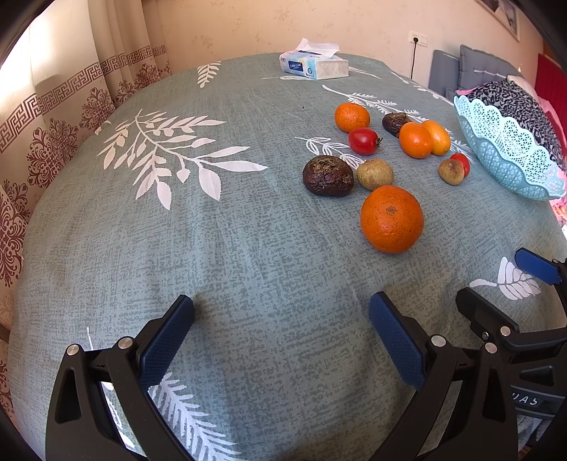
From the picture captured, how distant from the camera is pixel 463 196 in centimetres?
15.0

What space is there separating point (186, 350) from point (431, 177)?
0.776 feet

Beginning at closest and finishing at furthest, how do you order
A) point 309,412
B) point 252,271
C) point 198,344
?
point 309,412 → point 198,344 → point 252,271

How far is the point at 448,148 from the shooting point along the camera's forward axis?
6.98 inches

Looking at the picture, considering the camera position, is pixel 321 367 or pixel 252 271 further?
pixel 252 271

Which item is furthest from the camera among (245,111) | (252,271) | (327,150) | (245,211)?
(245,111)

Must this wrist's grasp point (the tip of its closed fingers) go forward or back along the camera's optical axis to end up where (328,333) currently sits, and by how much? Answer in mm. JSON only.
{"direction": "back", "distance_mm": 29}

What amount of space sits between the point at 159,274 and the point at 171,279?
0.033ft

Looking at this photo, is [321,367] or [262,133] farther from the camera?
[262,133]

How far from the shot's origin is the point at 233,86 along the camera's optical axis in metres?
0.33

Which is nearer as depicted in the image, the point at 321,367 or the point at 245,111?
the point at 321,367

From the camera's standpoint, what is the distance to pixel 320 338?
100mm

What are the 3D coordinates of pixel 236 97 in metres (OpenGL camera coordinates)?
(-0.071, 0.217, -0.293)

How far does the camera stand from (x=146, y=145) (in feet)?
0.77

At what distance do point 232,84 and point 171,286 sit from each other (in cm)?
39.0

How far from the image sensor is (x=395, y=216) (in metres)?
0.10

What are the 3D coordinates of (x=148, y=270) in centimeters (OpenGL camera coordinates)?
(-8.7, -2.4, -12.3)

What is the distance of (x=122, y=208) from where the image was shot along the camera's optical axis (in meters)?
0.17

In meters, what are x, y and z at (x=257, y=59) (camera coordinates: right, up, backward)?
(-0.061, 0.444, -0.423)

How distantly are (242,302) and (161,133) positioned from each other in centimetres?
26.4

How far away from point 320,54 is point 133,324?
499 millimetres

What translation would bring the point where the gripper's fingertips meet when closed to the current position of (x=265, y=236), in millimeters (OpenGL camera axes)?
(-9, 34, -6)

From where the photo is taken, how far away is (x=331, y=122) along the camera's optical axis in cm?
23.0

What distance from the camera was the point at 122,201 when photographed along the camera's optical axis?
0.17 metres

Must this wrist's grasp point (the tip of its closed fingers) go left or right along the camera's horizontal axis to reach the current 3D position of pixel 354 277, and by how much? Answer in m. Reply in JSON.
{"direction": "right", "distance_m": 0.041}

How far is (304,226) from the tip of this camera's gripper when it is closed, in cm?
4.3

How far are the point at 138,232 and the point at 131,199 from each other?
0.05 m
